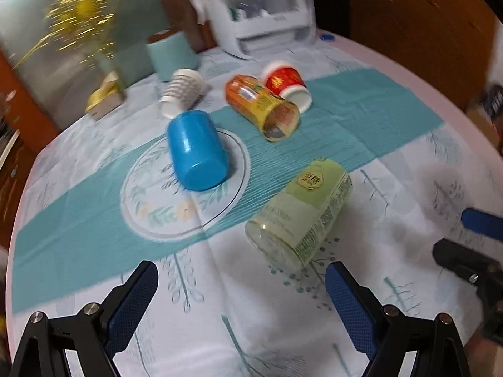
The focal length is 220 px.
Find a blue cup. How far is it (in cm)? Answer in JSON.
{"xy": [199, 155], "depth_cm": 24.5}
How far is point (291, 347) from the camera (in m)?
0.17
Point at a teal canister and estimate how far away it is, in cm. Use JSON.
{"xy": [169, 49], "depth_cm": 41.3}
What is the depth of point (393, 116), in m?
0.29
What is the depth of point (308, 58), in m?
0.44
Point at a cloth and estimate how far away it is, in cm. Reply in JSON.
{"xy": [237, 339], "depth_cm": 18.3}
